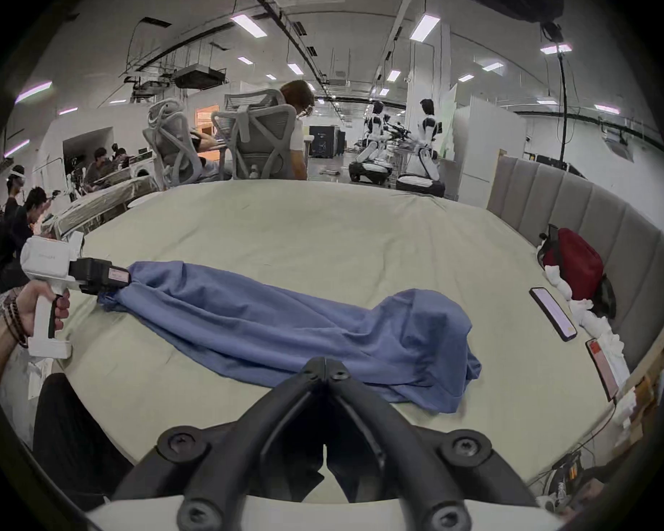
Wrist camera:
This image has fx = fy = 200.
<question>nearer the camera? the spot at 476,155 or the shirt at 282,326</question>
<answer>the shirt at 282,326</answer>
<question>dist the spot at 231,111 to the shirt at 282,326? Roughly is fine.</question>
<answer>45 in</answer>
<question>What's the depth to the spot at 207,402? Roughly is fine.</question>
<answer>6 in</answer>
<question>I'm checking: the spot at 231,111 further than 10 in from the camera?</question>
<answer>yes</answer>
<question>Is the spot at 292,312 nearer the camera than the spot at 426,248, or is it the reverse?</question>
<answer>the spot at 292,312</answer>
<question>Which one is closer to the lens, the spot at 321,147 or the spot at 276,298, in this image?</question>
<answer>the spot at 276,298</answer>
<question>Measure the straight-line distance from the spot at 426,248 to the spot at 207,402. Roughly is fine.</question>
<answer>19 in</answer>
